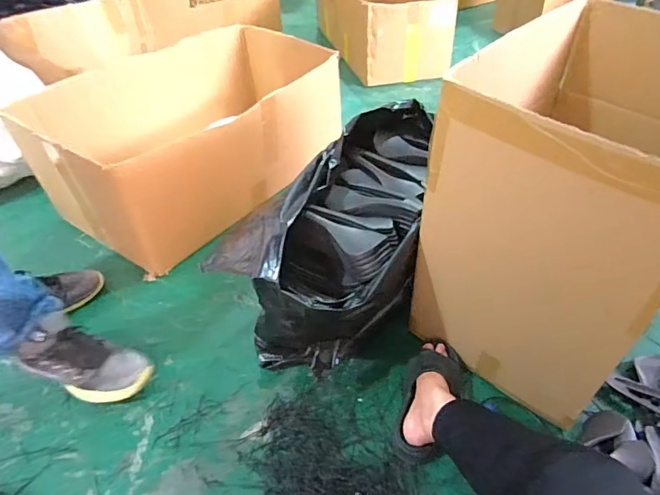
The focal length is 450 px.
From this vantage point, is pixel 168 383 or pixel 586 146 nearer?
pixel 586 146

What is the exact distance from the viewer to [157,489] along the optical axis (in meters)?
0.83

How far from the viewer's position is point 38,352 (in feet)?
2.95

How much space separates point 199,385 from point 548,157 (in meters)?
0.80

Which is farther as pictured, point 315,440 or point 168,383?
point 168,383

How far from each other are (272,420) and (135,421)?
25.4 centimetres

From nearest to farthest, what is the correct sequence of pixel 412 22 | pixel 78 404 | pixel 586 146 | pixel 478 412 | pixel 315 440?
pixel 586 146 → pixel 478 412 → pixel 315 440 → pixel 78 404 → pixel 412 22

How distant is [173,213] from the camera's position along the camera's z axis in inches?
45.31

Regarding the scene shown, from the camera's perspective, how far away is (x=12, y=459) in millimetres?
893

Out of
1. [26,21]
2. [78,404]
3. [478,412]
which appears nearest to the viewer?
[478,412]

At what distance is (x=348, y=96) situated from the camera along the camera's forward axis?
183.7 centimetres

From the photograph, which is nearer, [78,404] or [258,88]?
[78,404]

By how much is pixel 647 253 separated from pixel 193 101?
1.40 m

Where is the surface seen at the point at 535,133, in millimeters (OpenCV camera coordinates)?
(272, -151, 558)

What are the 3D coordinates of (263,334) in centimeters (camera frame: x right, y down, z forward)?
(-13.9, 19.5, 102.0)

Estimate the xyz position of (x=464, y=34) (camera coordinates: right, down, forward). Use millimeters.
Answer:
(741, -1152, 2380)

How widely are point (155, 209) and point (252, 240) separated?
396mm

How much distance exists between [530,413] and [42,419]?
37.24 inches

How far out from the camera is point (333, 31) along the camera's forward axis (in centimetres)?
212.8

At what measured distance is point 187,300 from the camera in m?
1.12

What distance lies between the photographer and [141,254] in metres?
1.20

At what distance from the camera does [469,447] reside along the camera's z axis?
25.09 inches

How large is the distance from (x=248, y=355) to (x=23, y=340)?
38.8 centimetres
